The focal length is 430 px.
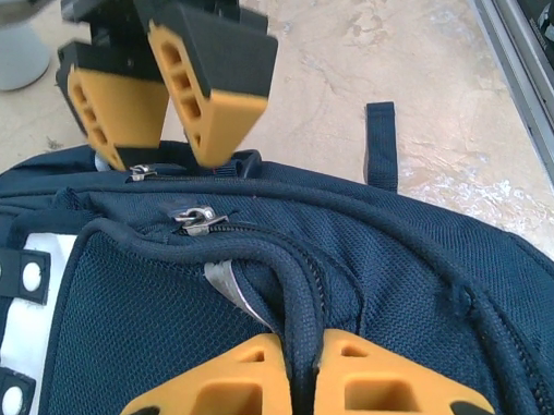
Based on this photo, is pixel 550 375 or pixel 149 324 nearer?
pixel 550 375

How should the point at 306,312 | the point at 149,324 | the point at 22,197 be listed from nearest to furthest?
the point at 306,312 < the point at 149,324 < the point at 22,197

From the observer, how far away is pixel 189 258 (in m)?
0.122

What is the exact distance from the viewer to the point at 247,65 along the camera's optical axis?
0.190 meters

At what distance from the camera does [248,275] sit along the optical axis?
109mm

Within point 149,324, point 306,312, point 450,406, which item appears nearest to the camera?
point 450,406

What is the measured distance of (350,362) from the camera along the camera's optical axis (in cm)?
7.5

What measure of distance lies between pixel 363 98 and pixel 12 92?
0.386 m

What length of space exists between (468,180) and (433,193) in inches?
1.18

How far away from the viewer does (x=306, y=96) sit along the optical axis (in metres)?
0.399

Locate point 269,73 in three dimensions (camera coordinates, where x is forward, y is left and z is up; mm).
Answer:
(202, 3, 64)

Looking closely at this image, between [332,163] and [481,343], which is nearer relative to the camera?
[481,343]

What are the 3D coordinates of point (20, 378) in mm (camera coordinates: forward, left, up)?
(209, 123, -82)

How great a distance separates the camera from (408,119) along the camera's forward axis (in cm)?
36.4

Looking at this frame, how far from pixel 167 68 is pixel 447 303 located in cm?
14.6

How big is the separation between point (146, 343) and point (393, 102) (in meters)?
0.309

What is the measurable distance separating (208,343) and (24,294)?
0.147 metres

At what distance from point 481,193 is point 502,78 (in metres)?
0.129

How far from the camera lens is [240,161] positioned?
232 mm

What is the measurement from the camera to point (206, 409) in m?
0.072

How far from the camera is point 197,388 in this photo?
0.229ft

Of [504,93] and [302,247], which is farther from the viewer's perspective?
[504,93]

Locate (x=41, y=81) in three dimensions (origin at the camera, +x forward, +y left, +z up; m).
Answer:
(0.481, 0.263, 0.142)
